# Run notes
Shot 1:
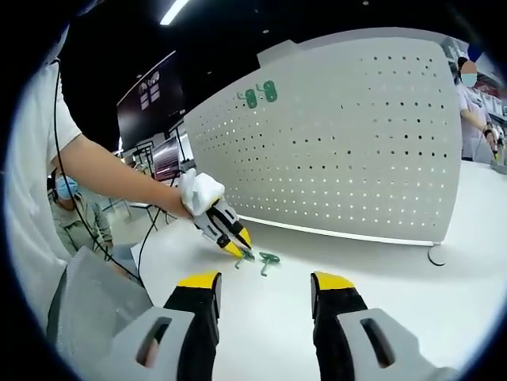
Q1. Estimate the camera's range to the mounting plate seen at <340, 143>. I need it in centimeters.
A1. 25.3

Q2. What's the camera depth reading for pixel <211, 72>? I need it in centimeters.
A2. 267.2

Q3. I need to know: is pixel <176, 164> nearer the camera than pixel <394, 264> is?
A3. No.

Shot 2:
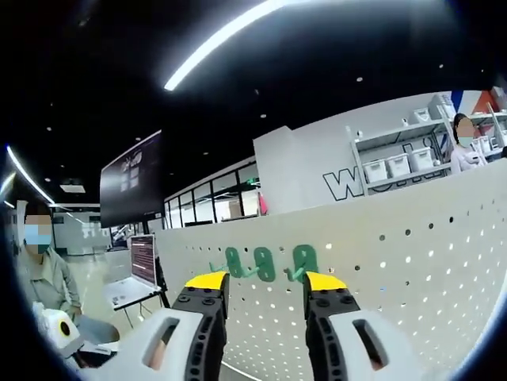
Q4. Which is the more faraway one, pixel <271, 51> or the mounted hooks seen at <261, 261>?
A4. pixel <271, 51>

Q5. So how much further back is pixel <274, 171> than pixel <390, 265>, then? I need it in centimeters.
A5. 274.5

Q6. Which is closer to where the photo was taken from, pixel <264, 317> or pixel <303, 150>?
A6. pixel <264, 317>

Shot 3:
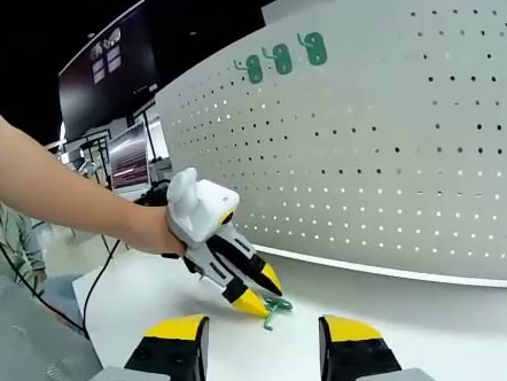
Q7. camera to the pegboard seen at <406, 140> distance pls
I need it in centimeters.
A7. 23.0

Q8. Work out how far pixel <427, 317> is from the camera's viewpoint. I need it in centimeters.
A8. 19.9

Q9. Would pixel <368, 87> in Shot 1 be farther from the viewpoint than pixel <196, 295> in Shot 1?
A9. Yes.

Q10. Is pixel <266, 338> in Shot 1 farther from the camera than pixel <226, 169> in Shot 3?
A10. No.

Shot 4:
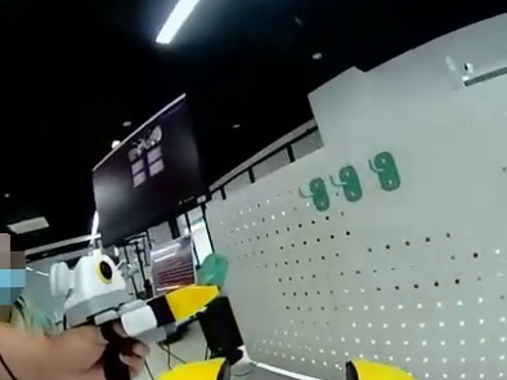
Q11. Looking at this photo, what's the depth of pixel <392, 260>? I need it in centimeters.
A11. 28.0

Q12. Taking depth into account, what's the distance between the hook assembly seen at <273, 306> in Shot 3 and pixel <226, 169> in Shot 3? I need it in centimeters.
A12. 25.7

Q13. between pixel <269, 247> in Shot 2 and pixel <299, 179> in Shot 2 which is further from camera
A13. pixel <299, 179> in Shot 2

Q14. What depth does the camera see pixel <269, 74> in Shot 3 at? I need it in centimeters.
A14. 31.6

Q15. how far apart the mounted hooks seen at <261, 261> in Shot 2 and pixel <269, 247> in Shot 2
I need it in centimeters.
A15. 2.3

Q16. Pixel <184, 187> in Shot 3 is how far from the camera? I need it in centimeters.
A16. 25.2

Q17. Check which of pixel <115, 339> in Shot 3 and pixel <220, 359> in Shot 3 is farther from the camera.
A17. pixel <115, 339> in Shot 3

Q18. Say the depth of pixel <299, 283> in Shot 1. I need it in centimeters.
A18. 24.8

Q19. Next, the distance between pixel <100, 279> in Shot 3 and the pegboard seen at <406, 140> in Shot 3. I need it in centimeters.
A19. 64.7

